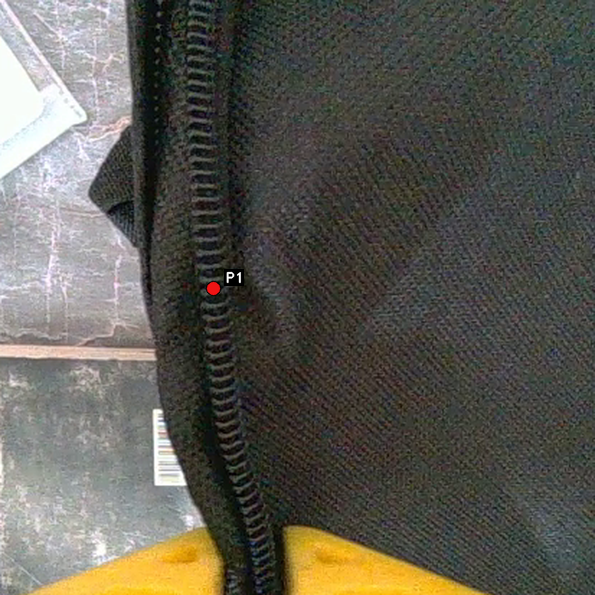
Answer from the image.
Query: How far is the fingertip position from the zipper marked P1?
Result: roughly 0.044 meters
